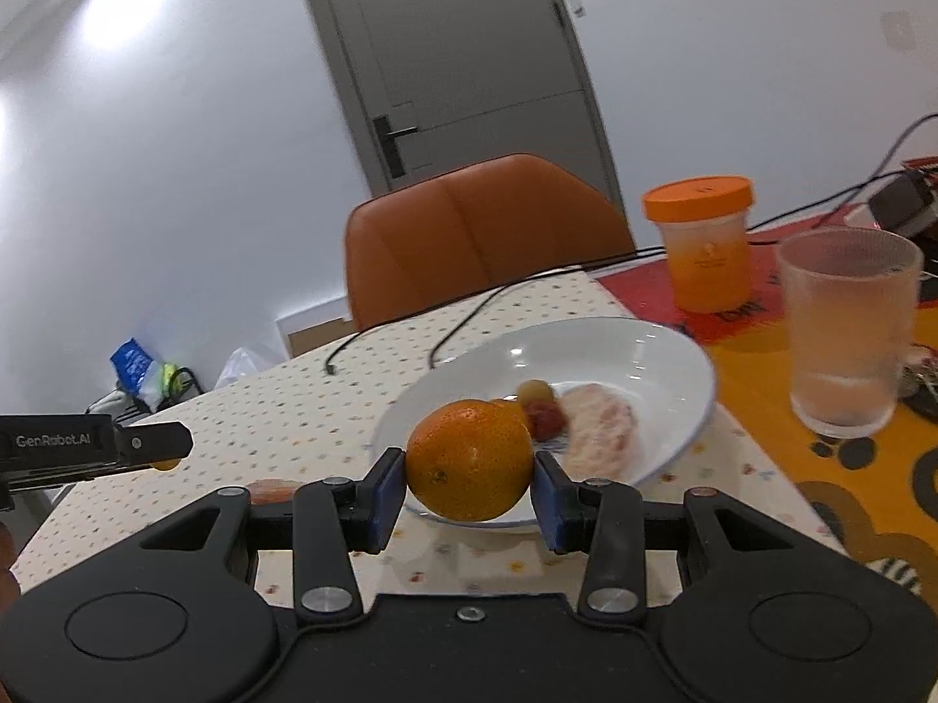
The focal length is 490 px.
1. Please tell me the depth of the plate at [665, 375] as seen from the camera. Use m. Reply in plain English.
Seen from the camera, the plate at [665, 375] lies at a depth of 0.286 m.
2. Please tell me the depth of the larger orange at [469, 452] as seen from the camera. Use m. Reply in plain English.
Seen from the camera, the larger orange at [469, 452] lies at a depth of 0.123 m.
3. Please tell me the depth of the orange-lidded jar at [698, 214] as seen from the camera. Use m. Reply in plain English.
Seen from the camera, the orange-lidded jar at [698, 214] lies at a depth of 0.350 m.
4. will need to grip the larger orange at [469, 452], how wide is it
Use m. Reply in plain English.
A grasp on the larger orange at [469, 452] requires a jaw opening of about 0.034 m.
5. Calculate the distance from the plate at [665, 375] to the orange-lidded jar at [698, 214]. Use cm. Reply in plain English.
Between the plate at [665, 375] and the orange-lidded jar at [698, 214], the distance is 15.1 cm.
